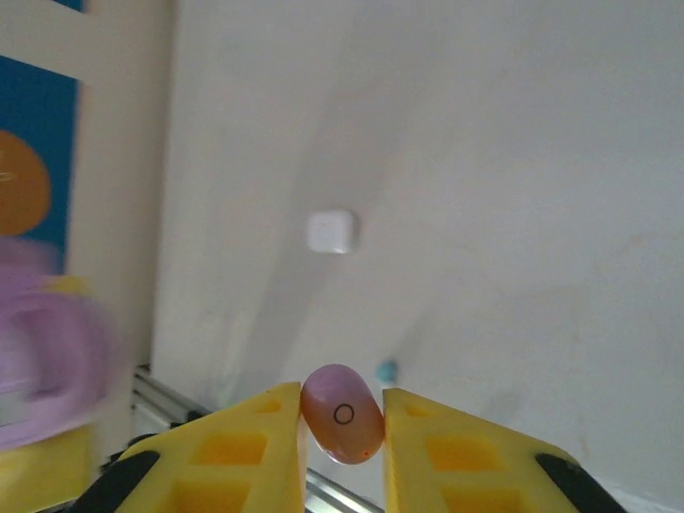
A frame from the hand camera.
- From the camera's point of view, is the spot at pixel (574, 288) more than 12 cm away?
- Yes.
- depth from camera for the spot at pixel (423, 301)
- About 37.9 cm.
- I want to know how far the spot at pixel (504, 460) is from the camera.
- About 6.2 cm.
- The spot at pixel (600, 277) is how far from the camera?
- About 28.6 cm.
